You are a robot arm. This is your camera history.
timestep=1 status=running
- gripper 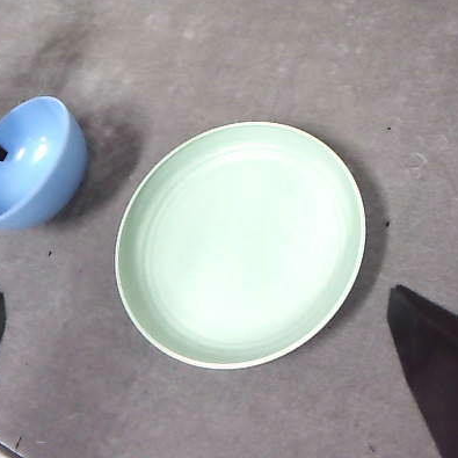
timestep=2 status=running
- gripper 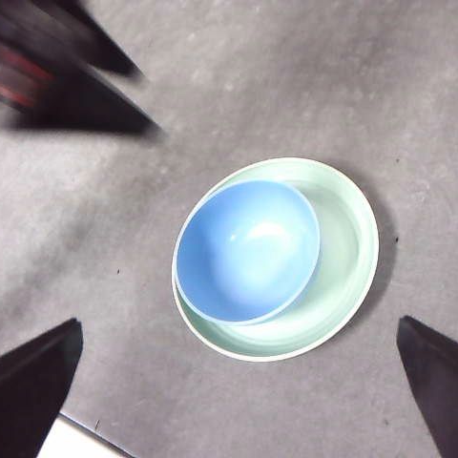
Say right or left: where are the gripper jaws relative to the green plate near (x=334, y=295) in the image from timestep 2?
left
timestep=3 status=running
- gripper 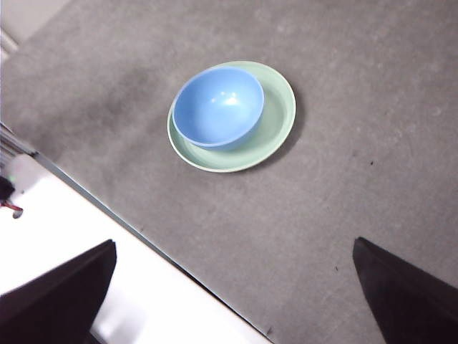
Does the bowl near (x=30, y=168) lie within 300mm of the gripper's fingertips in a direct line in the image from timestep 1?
no
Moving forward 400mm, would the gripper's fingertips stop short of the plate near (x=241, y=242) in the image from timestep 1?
no
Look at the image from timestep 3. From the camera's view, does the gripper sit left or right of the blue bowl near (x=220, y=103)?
right
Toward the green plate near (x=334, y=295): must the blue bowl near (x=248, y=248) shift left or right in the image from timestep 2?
right
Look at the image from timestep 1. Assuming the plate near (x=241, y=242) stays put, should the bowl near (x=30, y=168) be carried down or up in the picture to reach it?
down
